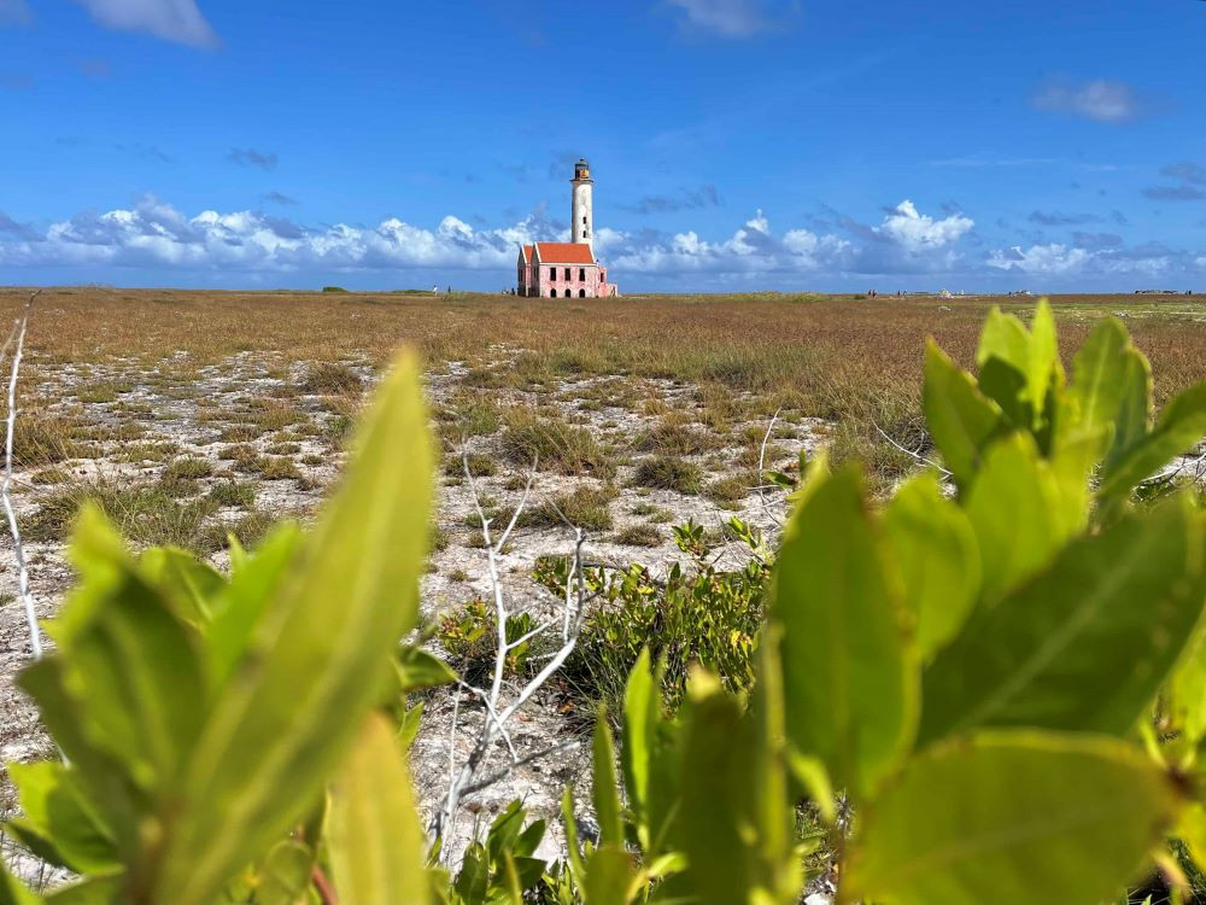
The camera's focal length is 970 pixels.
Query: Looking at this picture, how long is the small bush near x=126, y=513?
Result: 0.77 meters
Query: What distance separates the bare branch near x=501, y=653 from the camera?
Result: 1.36 meters
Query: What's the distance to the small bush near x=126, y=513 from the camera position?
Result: 4.06 meters
